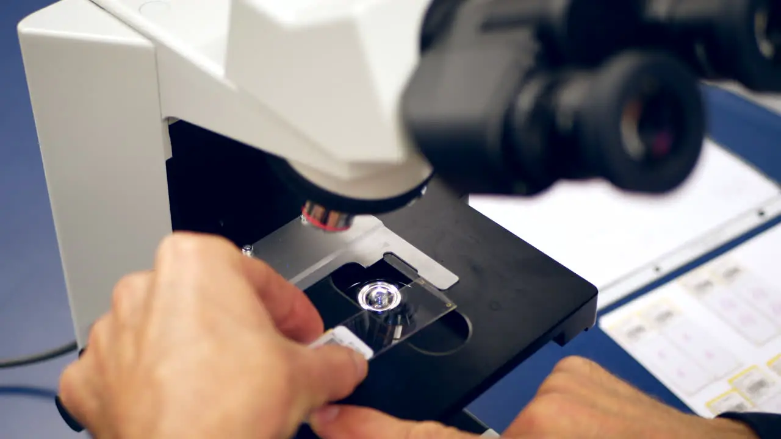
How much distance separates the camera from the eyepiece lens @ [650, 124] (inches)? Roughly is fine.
approx. 12 in
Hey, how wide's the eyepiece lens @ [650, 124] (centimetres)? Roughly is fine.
approx. 2 cm
